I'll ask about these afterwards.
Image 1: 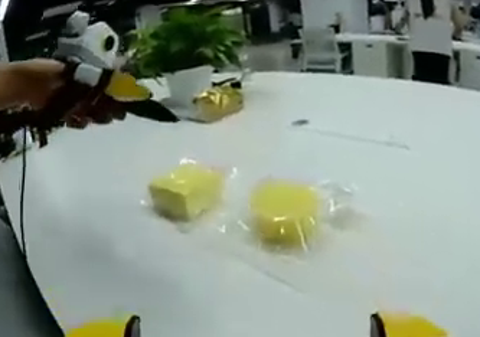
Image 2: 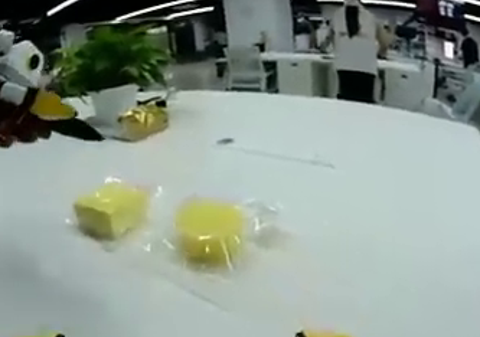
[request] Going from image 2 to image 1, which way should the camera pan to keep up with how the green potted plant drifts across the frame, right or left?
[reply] Right
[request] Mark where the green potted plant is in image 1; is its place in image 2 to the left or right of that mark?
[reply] Left
